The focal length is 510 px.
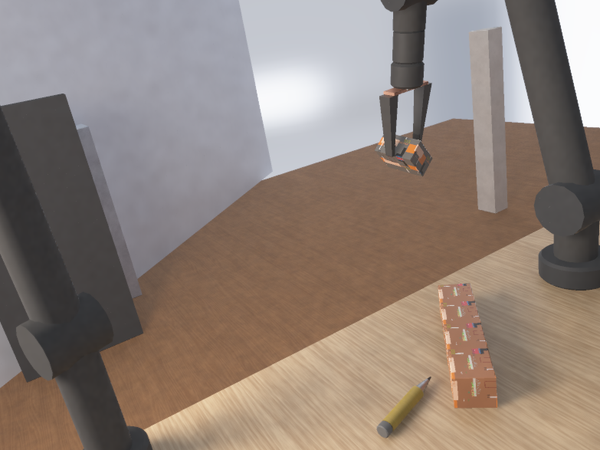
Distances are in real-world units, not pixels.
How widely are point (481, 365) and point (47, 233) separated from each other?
446 millimetres

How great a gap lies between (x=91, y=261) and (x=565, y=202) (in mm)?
2294

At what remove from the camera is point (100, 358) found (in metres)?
0.487

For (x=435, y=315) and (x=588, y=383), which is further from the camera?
(x=435, y=315)

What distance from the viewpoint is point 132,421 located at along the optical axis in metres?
2.070

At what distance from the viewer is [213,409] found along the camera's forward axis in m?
0.606

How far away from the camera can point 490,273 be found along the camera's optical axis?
2.597 ft

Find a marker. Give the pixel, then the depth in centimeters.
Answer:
(401,409), 53.4 centimeters

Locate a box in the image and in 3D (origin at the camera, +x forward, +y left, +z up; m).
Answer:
[406,156], at (0.945, -0.198, 0.128)

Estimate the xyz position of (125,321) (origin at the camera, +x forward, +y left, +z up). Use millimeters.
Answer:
(2651, 913, -505)

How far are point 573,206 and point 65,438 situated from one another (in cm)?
208.9

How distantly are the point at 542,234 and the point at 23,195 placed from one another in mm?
799

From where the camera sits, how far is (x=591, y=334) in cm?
61.5

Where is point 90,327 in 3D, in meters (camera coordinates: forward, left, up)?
(0.462, 0.191, -0.094)

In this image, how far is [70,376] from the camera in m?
0.464

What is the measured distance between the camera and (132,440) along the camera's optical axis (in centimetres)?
53.0

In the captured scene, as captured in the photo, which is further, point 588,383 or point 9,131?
point 588,383

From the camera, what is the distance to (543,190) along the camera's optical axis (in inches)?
27.42

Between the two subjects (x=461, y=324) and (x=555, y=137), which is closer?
(x=461, y=324)
